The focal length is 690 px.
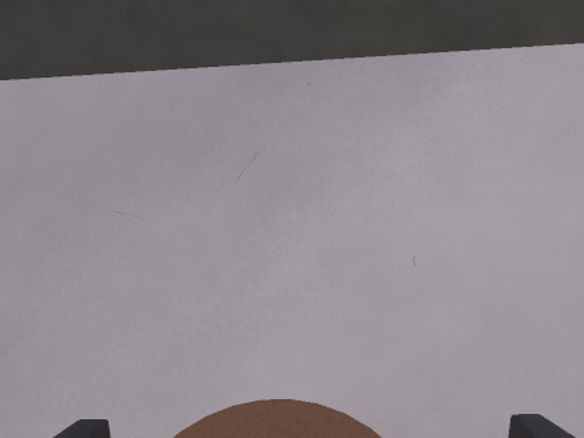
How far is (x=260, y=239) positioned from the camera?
211 millimetres

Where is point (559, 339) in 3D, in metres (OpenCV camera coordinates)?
(0.066, 0.030, 0.167)

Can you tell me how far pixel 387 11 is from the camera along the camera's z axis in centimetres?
66.4

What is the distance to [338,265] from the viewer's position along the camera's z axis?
197mm

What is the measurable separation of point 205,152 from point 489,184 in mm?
96

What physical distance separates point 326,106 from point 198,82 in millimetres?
54

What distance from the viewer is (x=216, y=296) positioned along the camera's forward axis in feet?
0.67

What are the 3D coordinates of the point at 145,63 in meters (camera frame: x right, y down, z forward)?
(-0.170, -0.181, 0.807)

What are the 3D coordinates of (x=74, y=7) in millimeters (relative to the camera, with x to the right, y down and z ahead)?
(-234, -228, 751)

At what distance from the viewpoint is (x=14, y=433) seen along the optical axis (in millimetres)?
200

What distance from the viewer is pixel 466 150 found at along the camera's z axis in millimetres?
205

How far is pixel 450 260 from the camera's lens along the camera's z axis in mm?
187

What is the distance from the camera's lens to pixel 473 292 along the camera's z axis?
0.592 ft

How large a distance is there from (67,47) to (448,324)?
737 mm

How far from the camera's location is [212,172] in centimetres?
23.1
